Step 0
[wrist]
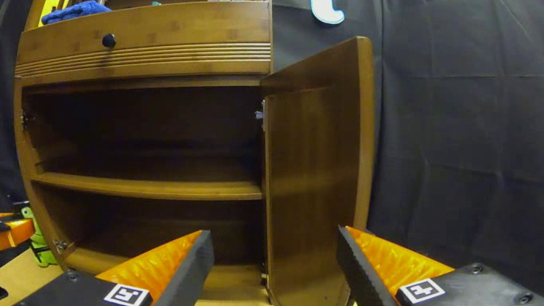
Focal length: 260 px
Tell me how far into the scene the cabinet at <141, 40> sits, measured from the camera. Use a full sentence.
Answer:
The depth of the cabinet at <141, 40> is 35.6 centimetres.
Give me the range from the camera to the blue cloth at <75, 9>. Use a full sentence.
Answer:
The distance from the camera to the blue cloth at <75, 9> comes out to 34.4 centimetres.
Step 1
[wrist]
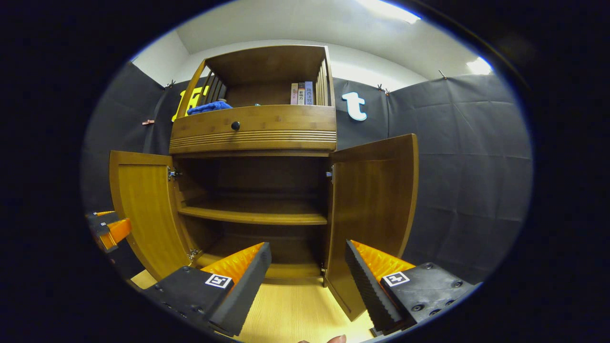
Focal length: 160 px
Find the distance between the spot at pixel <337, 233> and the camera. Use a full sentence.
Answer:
In this image, the depth of the spot at pixel <337, 233> is roughly 38.3 centimetres.
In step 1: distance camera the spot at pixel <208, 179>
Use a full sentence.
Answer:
Looking through the camera, the spot at pixel <208, 179> is about 67.0 centimetres away.
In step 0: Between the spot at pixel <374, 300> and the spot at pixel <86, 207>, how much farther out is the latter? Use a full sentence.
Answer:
The difference in camera distance, the spot at pixel <86, 207> minus the spot at pixel <374, 300>, is 56.2 centimetres.
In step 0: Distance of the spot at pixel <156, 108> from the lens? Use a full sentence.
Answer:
By my estimate, the spot at pixel <156, 108> is 77.0 centimetres from the camera.
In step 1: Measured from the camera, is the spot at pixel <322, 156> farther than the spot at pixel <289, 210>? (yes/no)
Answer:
No
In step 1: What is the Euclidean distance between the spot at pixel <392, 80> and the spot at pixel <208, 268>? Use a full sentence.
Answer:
The spot at pixel <392, 80> and the spot at pixel <208, 268> sit about 191.2 centimetres from each other.
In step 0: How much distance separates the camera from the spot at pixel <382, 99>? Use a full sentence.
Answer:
In camera coordinates, the spot at pixel <382, 99> has a depth of 112.6 centimetres.
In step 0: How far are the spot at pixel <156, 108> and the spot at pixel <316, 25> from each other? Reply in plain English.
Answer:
Straight-line distance, the spot at pixel <156, 108> to the spot at pixel <316, 25>: 77.5 centimetres.
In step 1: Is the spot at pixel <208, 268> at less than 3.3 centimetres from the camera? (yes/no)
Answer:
No
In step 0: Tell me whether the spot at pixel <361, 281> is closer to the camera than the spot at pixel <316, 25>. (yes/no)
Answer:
Yes
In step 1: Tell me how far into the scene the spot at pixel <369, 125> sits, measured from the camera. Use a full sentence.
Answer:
The range from the camera to the spot at pixel <369, 125> is 107.2 centimetres.
